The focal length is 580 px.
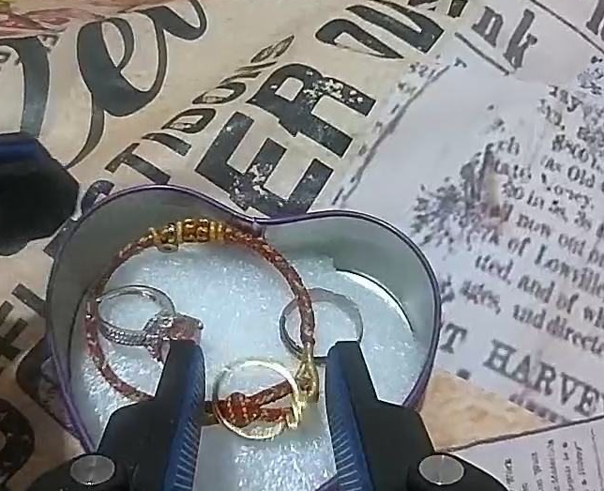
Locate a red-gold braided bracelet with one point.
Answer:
(218, 246)

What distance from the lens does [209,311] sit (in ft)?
0.49

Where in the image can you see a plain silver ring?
[320,319]

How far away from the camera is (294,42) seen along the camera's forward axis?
23.2 cm

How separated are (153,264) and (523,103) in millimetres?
157

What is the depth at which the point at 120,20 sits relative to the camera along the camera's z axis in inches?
10.26

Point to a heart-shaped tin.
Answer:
(372,246)

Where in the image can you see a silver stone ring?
(144, 322)

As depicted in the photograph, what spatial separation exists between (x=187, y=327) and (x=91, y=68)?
6.27 inches

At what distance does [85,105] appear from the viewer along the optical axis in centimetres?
24.0

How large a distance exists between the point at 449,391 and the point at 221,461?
0.07 m

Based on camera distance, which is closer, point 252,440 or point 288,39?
point 252,440

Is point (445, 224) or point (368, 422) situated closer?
point (368, 422)

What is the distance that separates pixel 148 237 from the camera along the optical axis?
6.19 inches

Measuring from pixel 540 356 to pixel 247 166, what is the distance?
0.389 ft

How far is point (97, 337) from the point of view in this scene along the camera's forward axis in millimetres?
141

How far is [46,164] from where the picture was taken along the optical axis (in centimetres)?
11.8

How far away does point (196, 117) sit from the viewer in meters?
0.21

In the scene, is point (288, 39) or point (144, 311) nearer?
point (144, 311)

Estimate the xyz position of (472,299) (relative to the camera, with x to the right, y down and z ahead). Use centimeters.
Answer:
(5.4, 1.8, 17.9)

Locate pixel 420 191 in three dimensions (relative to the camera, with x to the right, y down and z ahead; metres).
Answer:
(0.042, -0.019, 0.203)
